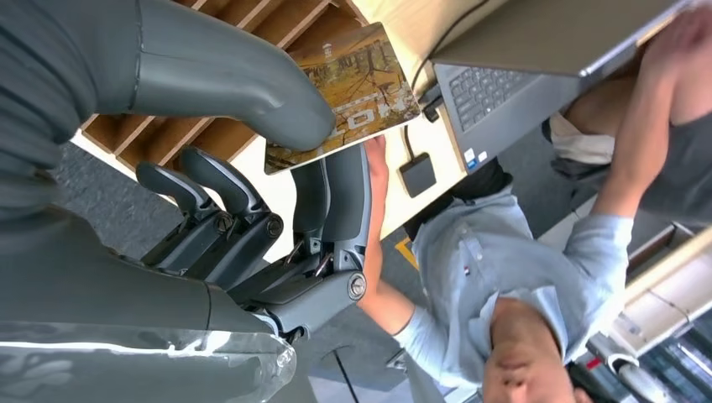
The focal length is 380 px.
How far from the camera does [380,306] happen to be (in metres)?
0.626

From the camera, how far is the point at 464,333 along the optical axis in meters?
0.619

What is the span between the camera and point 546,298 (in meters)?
0.589

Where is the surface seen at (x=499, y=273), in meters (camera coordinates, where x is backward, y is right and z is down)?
(-0.644, 0.246, 0.125)

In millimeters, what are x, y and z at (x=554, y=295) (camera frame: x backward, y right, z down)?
(-593, 315, 150)

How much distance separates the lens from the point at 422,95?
0.483m

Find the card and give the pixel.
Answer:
(352,92)

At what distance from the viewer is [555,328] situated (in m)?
0.567

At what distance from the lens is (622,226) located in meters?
0.618

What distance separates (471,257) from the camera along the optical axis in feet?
2.209

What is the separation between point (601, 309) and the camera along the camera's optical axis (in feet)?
1.923
